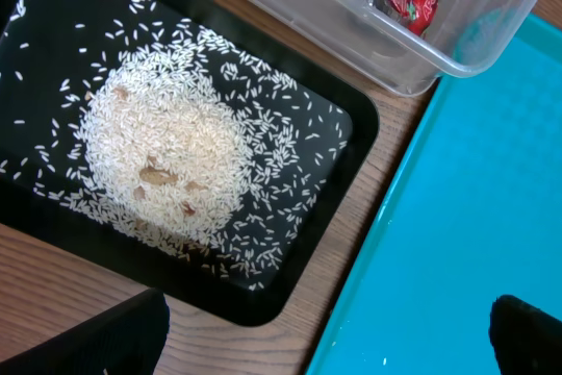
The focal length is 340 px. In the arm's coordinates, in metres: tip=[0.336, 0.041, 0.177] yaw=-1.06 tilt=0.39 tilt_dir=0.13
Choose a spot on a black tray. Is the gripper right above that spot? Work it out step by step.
Black tray: at (28, 213)
Going straight down, the gripper lands at: (296, 208)
Offset right in the image ≈ -0.188 m
Offset up in the image ≈ 0.000 m
Image right, in the arm's axes = (cos(yaw), sin(yaw)) = (cos(-1.06), sin(-1.06)) = (0.489, -0.872)
Image up, in the arm's axes = (-sin(yaw), cos(yaw)) = (0.872, 0.489)
Move = offset right × image right + offset up × image up = -0.188 × (0.489, -0.872) + 0.000 × (0.872, 0.489) = (-0.092, 0.164) m
Goal = tip + move = (0.336, 0.041) + (-0.092, 0.164) = (0.244, 0.205) m
Distance to move = √((-0.092)² + 0.164²) = 0.188 m
Lined up (within 0.02 m)? 0.188 ≥ 0.02, so no
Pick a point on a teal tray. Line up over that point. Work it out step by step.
Teal tray: at (520, 214)
Going straight down, the gripper lands at: (296, 208)
Offset right in the image ≈ 0.200 m
Offset up in the image ≈ -0.007 m
Image right, in the arm's axes = (cos(yaw), sin(yaw)) = (cos(-1.06), sin(-1.06)) = (0.489, -0.872)
Image up, in the arm's axes = (-sin(yaw), cos(yaw)) = (0.872, 0.489)
Move = offset right × image right + offset up × image up = 0.200 × (0.489, -0.872) + (-0.007) × (0.872, 0.489) = (0.092, -0.178) m
Goal = tip + move = (0.336, 0.041) + (0.092, -0.178) = (0.428, -0.137) m
Distance to move = √(0.092² + (-0.178)²) = 0.200 m
Lined up already (within 0.02 m)? 0.200 ≥ 0.02, so no
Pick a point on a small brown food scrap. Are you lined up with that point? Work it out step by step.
Small brown food scrap: at (155, 176)
Going straight down, the gripper lands at: (296, 208)
Offset right in the image ≈ -0.105 m
Offset up in the image ≈ 0.026 m
Image right, in the arm's axes = (cos(yaw), sin(yaw)) = (cos(-1.06), sin(-1.06)) = (0.489, -0.872)
Image up, in the arm's axes = (-sin(yaw), cos(yaw)) = (0.872, 0.489)
Move = offset right × image right + offset up × image up = -0.105 × (0.489, -0.872) + 0.026 × (0.872, 0.489) = (-0.029, 0.104) m
Goal = tip + move = (0.336, 0.041) + (-0.029, 0.104) = (0.307, 0.145) m
Distance to move = √((-0.029)² + 0.104²) = 0.108 m
Lined up (within 0.02 m)? 0.108 ≥ 0.02, so no
